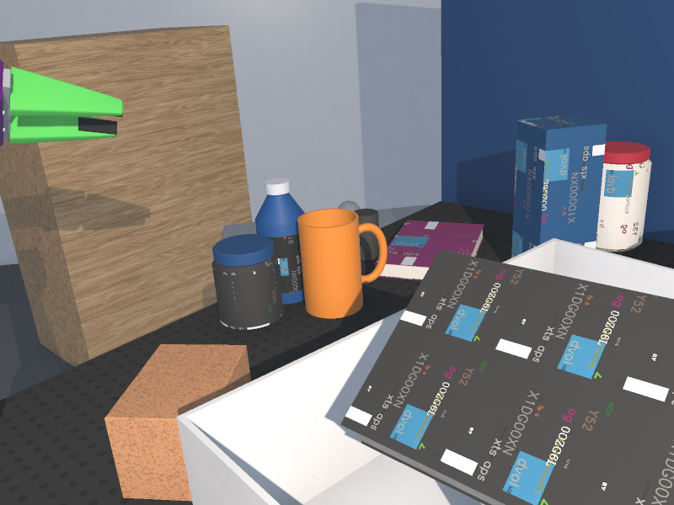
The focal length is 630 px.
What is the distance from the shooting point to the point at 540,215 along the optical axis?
726mm

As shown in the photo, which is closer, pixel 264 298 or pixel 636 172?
pixel 264 298

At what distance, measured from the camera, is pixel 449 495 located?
0.47 m

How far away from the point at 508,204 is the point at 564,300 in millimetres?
726

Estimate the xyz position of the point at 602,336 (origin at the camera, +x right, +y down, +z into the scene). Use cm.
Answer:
(14.6, 4.6, 34.7)

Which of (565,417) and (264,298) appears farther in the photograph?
(264,298)

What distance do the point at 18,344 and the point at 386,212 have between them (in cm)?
145.0

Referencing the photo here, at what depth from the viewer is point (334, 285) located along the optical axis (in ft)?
2.39

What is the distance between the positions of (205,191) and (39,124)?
63.83 inches

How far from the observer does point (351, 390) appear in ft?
1.55

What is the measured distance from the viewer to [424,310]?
0.41m

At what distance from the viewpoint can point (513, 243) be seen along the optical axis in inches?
31.71

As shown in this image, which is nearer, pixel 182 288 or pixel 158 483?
pixel 158 483

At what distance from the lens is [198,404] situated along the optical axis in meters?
0.47

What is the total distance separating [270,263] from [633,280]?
0.37 metres

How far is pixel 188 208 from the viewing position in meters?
2.19

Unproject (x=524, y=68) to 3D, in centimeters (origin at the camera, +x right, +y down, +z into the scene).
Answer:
(28.9, -28.4, 97.8)

